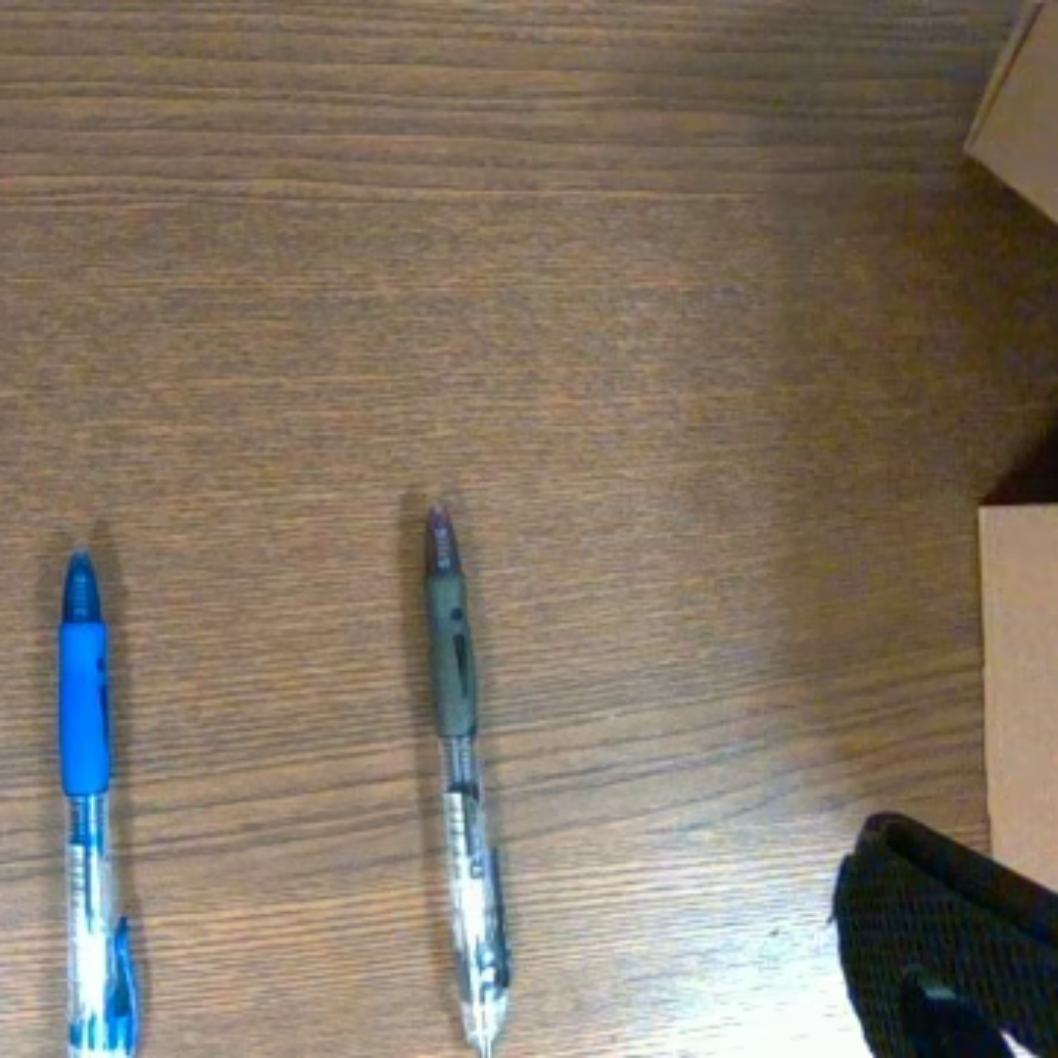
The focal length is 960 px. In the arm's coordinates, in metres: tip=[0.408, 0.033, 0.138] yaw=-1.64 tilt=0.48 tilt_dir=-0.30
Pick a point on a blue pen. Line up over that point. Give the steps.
Blue pen: pixel (101, 927)
Where the gripper would land: (322, 670)
Error right in the image ≈ -0.053 m
Error up in the image ≈ -0.062 m
Image right, in the arm's axes = (cos(yaw), sin(yaw)) = (cos(-1.64), sin(-1.64)) = (-0.069, -0.998)
Image up, in the arm's axes = (-sin(yaw), cos(yaw)) = (0.998, -0.069)
Move = error right × image right + error up × image up = -0.053 × (-0.069, -0.998) + (-0.062) × (0.998, -0.069) = (-0.058, 0.057) m
Goal = tip + move = (0.408, 0.033) + (-0.058, 0.057) = (0.350, 0.090) m
Length of the move = √((-0.058)² + 0.057²) = 0.081 m
Already lined up (within 0.02 m)? 0.081 ≥ 0.02, so no
